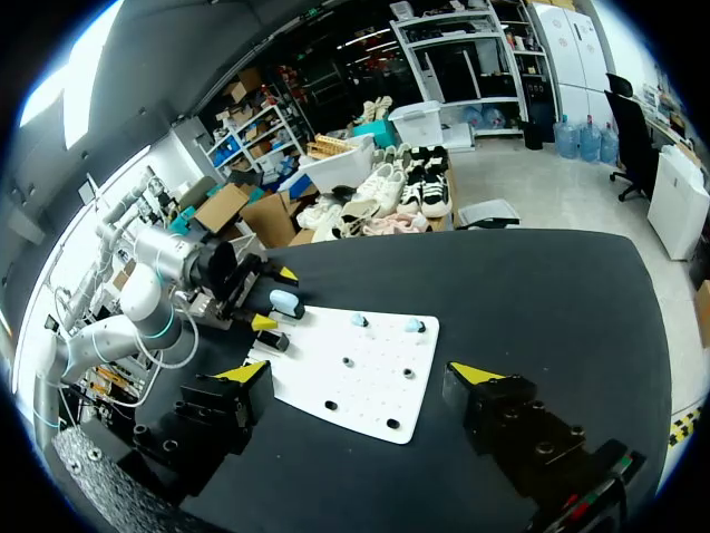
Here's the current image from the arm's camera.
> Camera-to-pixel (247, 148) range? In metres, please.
3.45
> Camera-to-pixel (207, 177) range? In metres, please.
3.15
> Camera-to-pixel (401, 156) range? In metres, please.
1.14
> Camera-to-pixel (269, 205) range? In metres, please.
1.61
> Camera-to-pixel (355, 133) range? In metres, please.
1.35
